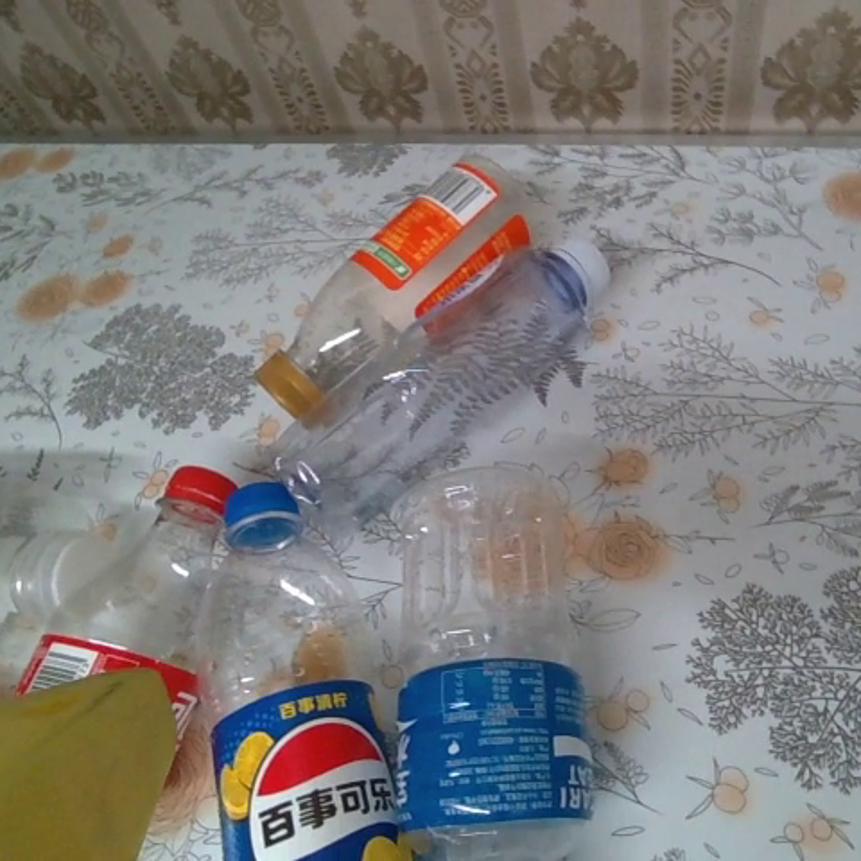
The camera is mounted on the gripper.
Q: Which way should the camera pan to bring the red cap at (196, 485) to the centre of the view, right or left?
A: left
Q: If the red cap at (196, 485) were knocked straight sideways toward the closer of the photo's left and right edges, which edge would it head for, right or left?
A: left
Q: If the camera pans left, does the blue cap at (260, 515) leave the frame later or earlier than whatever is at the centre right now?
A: later
